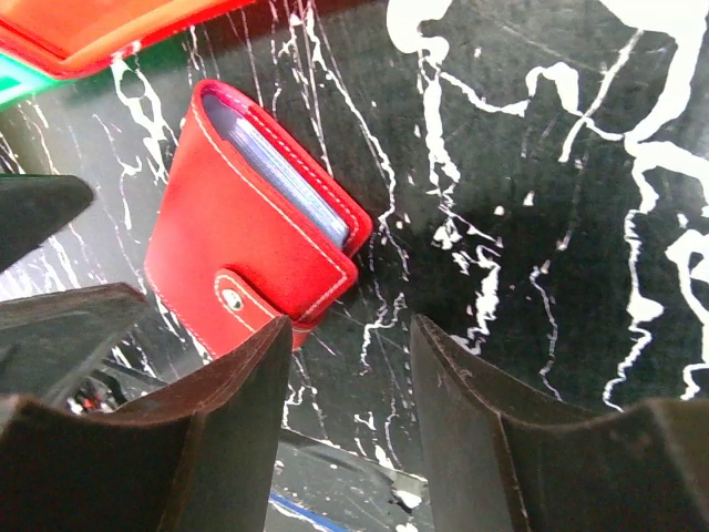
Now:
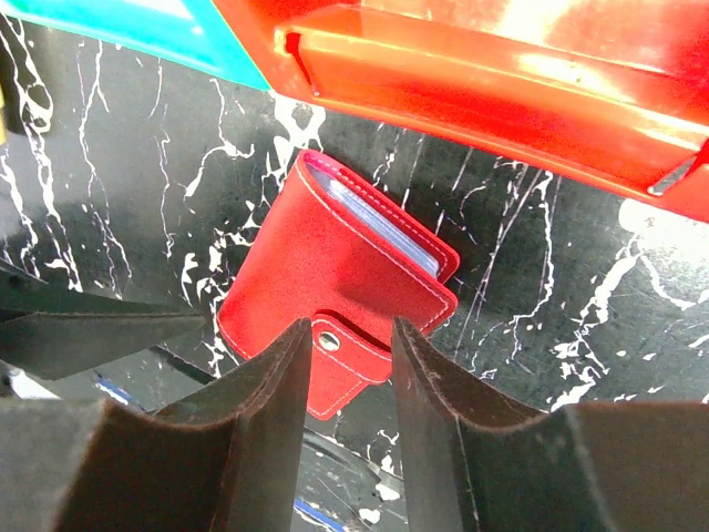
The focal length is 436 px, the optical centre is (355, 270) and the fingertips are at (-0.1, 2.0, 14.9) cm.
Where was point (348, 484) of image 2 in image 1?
[373, 498]
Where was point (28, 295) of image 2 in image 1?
out of view
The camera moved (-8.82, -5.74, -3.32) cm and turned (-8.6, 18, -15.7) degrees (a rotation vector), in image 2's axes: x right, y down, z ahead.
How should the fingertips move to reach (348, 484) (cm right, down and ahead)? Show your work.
Match in image 1: (373, 498)
Lens distortion: small
Corrected for the turn = (373, 498) rotated by (8.6, -18, 15.7) degrees = (183, 409)
Parallax in x = 183 - 348 = -165 px
Pixels from centre = 183 - 355 = -172 px
Depth = (focal length * move right - pixels from centre * move ahead) / parallax = (436 * (-8.82) - (-172) * (-3.32)) / (-165) = (-3845.52 - 571.04) / (-165) = -4416.56 / (-165) = 26.8 cm
Right of the camera = (x - centre x) * depth / focal length = (348 - 355) * 26.8 / 436 = -0.4 cm
Down from the camera = (y - centre y) * depth / focal length = (484 - 270) * 26.8 / 436 = 13.2 cm
From the fingertips = (right, down, depth) - fingertips = (-0.4, 13.2, 26.8) - (-0.1, 2.0, 14.9) = (-0.3, 11.2, 11.9) cm
Would closing now pinch that exact spot? no
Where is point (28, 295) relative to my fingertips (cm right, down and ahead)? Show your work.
Match in image 1: out of view, so can't triangulate
Depth by eye: about 15.9 cm
Right of the camera: about -12.1 cm
Down from the camera: about 0.9 cm
From the fingertips = (right, down, depth) - fingertips = (-12.1, 0.9, 15.9) - (-0.1, 2.0, 14.9) = (-12.0, -1.1, 1.0) cm
Would closing now pinch that exact spot? no
